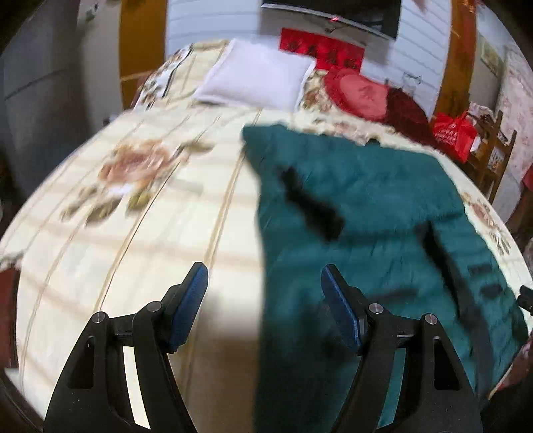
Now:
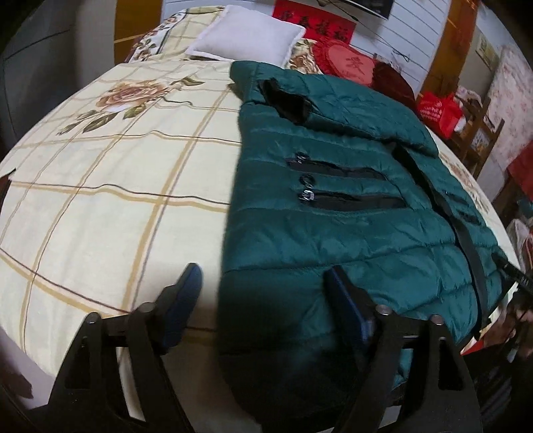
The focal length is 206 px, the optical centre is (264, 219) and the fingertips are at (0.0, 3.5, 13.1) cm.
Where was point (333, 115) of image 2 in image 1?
[367, 222]
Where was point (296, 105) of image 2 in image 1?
[327, 218]
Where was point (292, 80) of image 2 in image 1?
[316, 168]
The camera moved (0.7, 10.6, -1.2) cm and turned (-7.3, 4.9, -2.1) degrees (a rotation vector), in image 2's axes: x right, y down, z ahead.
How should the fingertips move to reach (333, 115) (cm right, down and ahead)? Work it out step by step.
Same point in image 1: (367, 222)
Lens distortion: too large to triangulate
Depth ~ 21.6 cm
Right of the camera ~ 8.4 cm
Down from the camera ~ -12.6 cm
Offset = (right, down, depth) - fingertips = (8.4, -12.6, 21.6) - (0.0, 3.5, 13.1) = (8.4, -16.1, 8.5) cm
If I closed now, would that point be between the fingertips? no
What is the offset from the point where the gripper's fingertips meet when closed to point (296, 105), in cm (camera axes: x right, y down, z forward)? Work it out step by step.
Same point in image 1: (327, 218)
Lens distortion: too large to triangulate
Depth ~ 21.7 cm
Right of the camera ~ 3.9 cm
Down from the camera ~ -13.6 cm
Offset = (right, down, depth) - fingertips = (3.9, -13.6, 21.7) - (0.0, 3.5, 13.1) = (3.9, -17.1, 8.6) cm
If I closed now, would that point be between the fingertips? no
